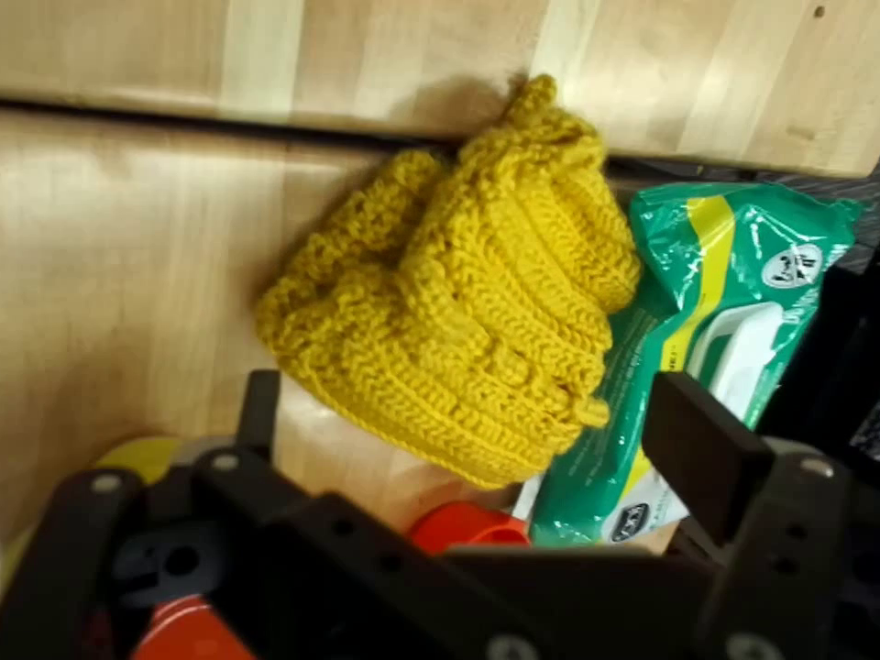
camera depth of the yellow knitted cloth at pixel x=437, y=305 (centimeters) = 22.9
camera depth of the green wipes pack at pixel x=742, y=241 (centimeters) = 33.5
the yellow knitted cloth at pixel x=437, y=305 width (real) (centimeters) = 15.7
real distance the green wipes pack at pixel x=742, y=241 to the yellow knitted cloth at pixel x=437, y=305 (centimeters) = 20.0
